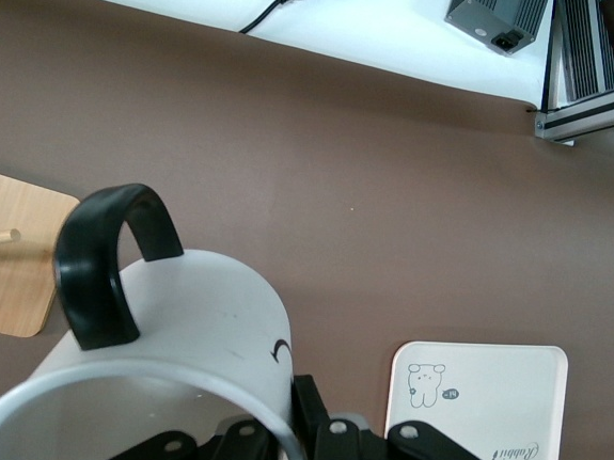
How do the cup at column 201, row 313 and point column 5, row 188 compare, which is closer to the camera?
the cup at column 201, row 313

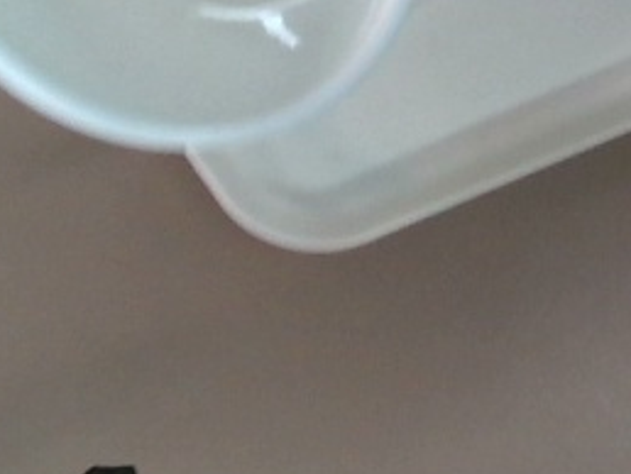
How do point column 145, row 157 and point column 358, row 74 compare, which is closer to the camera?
point column 358, row 74

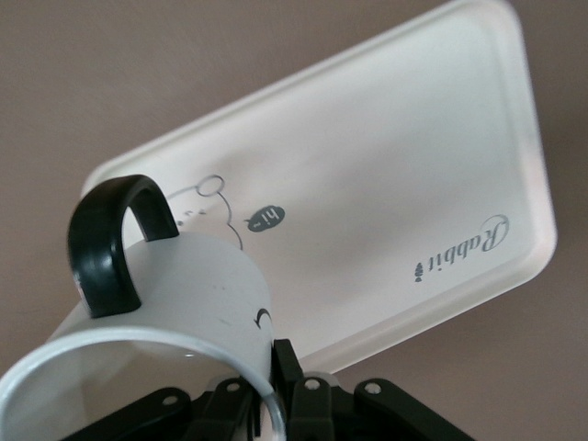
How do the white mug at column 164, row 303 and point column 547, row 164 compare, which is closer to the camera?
the white mug at column 164, row 303

